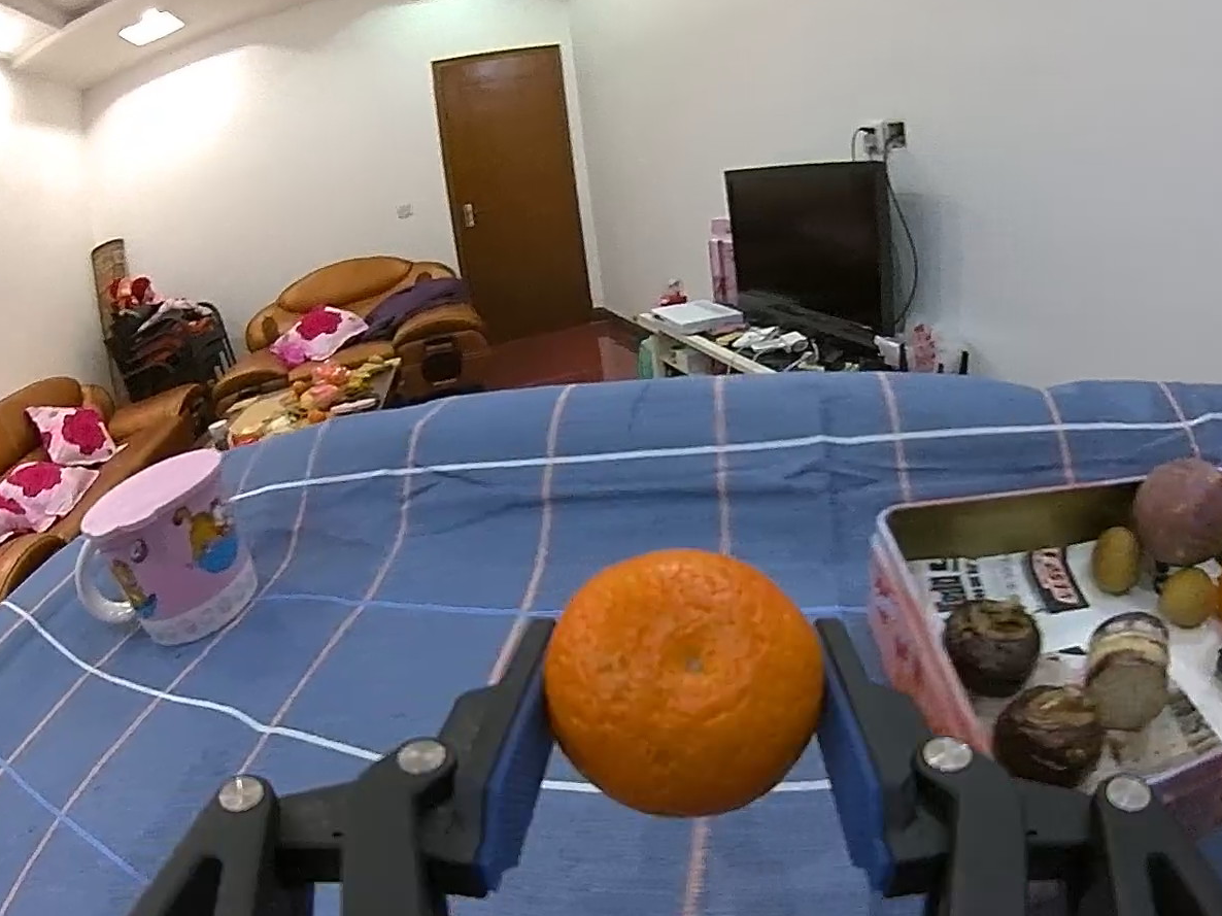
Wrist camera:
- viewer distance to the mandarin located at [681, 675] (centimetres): 9
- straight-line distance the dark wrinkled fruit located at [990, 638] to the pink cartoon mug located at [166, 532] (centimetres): 38
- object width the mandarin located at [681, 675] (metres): 0.04
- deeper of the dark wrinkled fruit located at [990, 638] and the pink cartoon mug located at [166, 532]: pink cartoon mug
